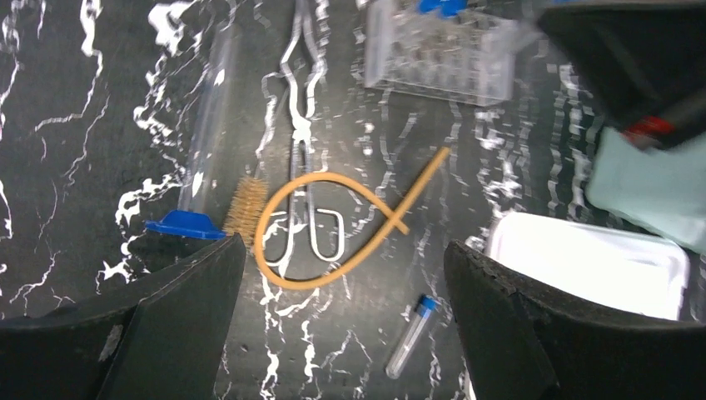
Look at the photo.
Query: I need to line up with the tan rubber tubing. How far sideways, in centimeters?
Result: left 2.3 cm
